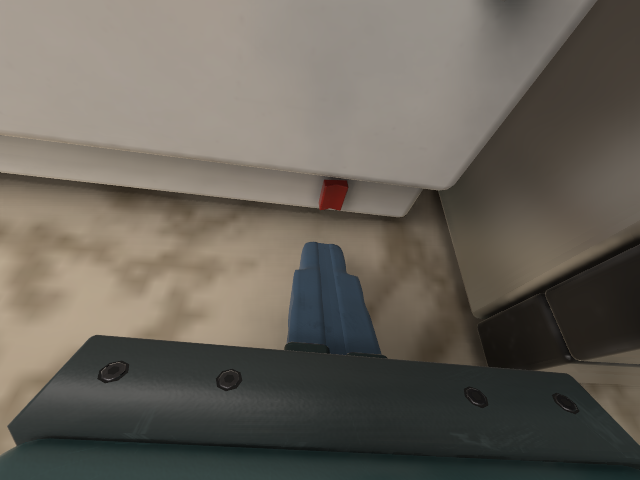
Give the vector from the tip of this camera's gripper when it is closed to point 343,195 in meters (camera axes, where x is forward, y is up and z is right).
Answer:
(0.017, 0.037, 0.014)

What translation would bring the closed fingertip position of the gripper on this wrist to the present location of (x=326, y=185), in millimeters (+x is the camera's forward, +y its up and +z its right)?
(10, 41, 4)

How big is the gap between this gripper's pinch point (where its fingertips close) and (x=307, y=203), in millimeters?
49

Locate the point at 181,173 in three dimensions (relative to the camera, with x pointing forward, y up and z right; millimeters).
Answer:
(166, 38, -80)

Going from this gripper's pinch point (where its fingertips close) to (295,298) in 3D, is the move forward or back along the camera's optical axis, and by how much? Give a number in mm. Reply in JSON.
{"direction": "back", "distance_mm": 50}

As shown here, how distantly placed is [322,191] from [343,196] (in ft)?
0.042

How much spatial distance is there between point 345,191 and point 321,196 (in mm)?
15

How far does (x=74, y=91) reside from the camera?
10.5cm

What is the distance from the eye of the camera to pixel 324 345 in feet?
0.259

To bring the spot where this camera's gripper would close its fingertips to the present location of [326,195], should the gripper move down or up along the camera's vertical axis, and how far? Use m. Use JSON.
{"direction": "up", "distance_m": 0.036}

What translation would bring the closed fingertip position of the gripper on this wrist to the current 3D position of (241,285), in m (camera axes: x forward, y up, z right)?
(0.017, -0.017, -0.047)

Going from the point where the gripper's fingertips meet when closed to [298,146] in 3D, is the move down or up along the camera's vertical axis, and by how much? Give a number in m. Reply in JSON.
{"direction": "up", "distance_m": 0.051}

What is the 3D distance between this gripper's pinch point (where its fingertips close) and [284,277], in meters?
0.035

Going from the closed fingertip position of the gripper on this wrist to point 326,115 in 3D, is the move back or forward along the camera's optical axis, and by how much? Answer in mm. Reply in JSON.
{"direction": "back", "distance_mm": 41}

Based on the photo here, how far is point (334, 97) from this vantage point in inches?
4.14

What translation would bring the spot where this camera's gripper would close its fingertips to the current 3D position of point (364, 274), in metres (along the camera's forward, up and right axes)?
(0.034, -0.012, 0.029)

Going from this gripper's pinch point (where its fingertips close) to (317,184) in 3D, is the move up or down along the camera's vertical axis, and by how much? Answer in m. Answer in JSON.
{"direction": "up", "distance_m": 0.043}

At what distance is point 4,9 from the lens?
8.5 centimetres

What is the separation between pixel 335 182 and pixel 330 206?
0.064 ft

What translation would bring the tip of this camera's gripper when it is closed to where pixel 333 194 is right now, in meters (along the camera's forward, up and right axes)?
(0.018, 0.037, 0.008)
